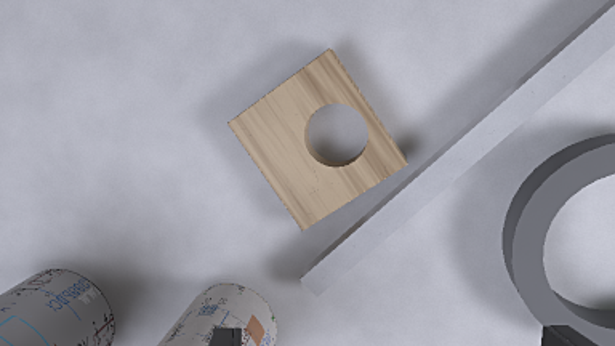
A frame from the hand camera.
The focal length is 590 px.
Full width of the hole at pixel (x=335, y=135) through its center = 1.2 inches
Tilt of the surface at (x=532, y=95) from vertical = 90°
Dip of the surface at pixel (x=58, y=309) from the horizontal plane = 90°
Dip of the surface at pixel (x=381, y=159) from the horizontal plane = 0°
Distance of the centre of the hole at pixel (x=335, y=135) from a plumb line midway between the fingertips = 1.8 inches
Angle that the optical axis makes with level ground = 78°
